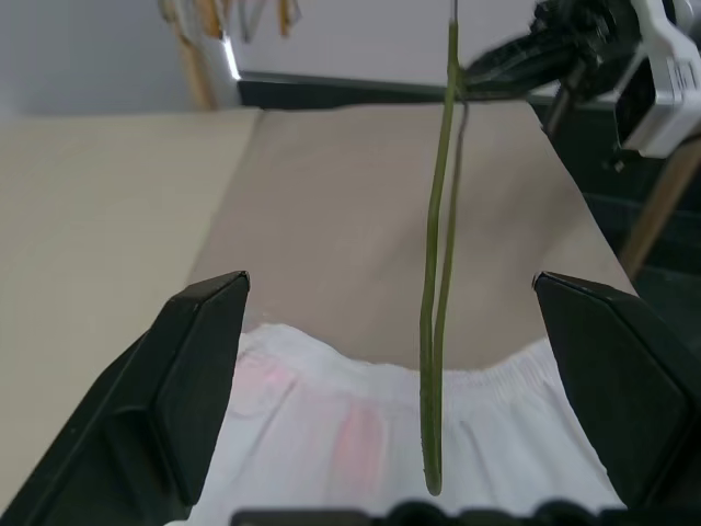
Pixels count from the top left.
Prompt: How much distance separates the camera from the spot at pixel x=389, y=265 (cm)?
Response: 41.6 cm.

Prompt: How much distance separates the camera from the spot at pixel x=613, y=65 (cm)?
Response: 23.1 cm.

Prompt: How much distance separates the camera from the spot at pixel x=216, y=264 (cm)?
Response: 44.6 cm.

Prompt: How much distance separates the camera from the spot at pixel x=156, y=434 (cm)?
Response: 6.1 cm.

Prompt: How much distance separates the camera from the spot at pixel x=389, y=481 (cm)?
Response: 25.6 cm.

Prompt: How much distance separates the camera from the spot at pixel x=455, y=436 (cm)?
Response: 27.7 cm.

